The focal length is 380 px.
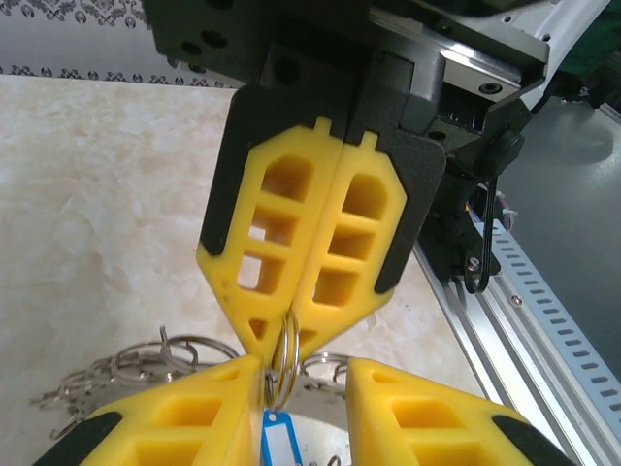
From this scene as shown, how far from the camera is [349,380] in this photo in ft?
0.287

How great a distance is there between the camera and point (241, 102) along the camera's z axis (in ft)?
0.269

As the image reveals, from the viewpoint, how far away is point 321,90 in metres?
0.086

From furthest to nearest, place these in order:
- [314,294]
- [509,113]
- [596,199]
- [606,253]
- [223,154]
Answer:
[596,199] > [606,253] > [509,113] > [314,294] > [223,154]

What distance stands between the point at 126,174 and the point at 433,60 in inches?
14.03

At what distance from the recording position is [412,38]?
90mm

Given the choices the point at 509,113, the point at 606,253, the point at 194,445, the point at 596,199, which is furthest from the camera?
the point at 596,199

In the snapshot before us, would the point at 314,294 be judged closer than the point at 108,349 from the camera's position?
Yes

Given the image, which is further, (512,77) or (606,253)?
(606,253)

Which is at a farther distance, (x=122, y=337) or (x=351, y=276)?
(x=122, y=337)

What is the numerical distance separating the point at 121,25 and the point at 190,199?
0.311 metres

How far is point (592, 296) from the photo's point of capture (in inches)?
15.14

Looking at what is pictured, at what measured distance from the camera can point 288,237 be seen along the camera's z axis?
93 mm

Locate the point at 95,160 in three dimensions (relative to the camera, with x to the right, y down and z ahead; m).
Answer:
(-0.211, -0.076, 0.383)

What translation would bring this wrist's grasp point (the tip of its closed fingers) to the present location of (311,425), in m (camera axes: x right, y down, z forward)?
(0.004, 0.092, 0.160)

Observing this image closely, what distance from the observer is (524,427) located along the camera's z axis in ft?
0.199

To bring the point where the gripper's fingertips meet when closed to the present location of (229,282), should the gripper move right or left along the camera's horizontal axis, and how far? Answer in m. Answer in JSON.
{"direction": "left", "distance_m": 0.019}

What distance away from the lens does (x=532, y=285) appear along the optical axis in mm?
379

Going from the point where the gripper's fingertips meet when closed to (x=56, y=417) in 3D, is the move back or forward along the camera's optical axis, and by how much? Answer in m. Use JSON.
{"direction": "forward", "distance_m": 0.136}

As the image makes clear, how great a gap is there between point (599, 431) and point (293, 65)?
1.174 ft

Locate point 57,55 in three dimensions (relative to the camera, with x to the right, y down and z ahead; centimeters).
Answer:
(-33.8, -24.8, 51.8)

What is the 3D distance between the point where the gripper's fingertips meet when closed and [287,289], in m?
0.022

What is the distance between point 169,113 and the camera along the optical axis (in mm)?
461

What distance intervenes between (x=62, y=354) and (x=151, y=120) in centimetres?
28.7

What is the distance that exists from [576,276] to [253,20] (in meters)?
0.446

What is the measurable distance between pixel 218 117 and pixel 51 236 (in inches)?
9.46

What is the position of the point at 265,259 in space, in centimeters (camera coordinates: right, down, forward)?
(-1.0, 0.6, 9.5)
